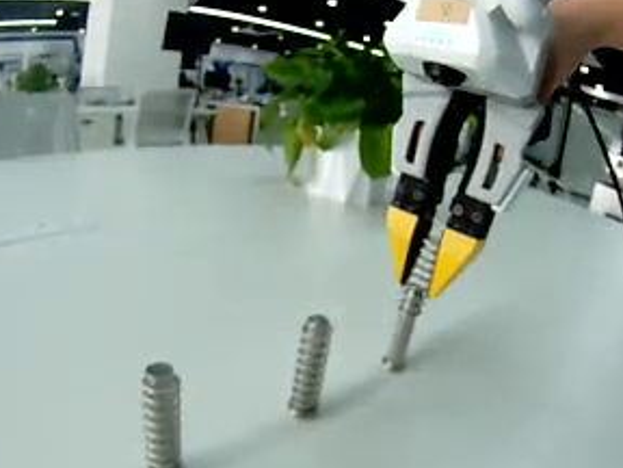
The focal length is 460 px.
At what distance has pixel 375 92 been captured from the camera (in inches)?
25.42

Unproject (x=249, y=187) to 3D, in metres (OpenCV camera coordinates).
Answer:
(-0.103, -0.080, 0.769)

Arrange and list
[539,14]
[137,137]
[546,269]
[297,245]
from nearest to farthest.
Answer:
[539,14]
[297,245]
[546,269]
[137,137]

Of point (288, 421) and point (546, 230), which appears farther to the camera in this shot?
point (546, 230)

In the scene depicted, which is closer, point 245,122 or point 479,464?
point 479,464

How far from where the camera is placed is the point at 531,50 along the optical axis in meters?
0.189

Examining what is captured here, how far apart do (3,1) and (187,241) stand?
19.661 feet

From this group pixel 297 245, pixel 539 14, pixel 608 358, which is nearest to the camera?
pixel 539 14

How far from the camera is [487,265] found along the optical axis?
0.559 m

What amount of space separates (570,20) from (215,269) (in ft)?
1.131

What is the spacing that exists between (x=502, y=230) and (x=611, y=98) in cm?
597.3

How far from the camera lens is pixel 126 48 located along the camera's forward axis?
169.74 inches

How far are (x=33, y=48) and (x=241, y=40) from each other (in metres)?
2.677

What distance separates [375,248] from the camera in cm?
54.6

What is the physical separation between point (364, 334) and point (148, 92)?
9.671 ft

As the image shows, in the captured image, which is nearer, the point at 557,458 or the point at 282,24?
the point at 557,458

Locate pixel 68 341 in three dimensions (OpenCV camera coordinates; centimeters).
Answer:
(-15.9, 6.4, 26.3)

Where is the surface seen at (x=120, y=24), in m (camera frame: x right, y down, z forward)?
(-1.938, -2.280, 4.181)

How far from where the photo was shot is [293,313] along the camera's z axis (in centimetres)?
35.0

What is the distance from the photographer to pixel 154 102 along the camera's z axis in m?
2.904

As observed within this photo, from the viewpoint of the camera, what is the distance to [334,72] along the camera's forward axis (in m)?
0.666

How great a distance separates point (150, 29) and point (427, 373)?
5.094m

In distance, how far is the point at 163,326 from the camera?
0.990 ft
